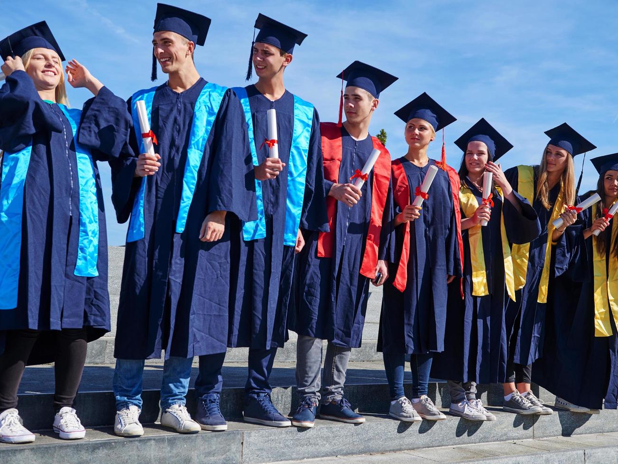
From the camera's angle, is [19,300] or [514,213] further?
[514,213]

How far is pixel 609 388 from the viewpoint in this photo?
4725 millimetres

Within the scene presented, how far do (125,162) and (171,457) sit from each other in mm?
1387

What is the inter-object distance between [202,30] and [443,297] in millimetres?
2107

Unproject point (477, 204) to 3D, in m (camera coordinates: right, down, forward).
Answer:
(1.15, -0.19, 4.48)

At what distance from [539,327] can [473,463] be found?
61.1 inches

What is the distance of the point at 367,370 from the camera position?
5.62 m

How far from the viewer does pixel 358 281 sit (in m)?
3.83

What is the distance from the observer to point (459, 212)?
169 inches

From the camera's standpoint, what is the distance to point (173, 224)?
3.19m

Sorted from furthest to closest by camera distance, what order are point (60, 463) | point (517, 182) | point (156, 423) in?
1. point (517, 182)
2. point (156, 423)
3. point (60, 463)

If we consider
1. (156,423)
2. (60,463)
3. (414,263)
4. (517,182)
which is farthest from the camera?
(517,182)

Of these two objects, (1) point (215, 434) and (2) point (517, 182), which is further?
(2) point (517, 182)

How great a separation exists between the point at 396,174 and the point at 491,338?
1280 mm

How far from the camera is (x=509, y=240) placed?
15.1 ft

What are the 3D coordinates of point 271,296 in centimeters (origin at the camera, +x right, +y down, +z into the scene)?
(-19, 33, 343)

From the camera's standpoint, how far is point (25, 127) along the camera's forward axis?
9.48ft

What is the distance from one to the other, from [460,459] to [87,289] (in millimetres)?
2198

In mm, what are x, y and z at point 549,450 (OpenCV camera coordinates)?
(1511, 1367, 4128)

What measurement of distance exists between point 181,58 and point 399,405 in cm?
229

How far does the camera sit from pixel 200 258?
10.5ft

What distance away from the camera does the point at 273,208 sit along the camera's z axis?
3526 mm

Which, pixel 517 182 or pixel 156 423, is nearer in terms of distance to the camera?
pixel 156 423
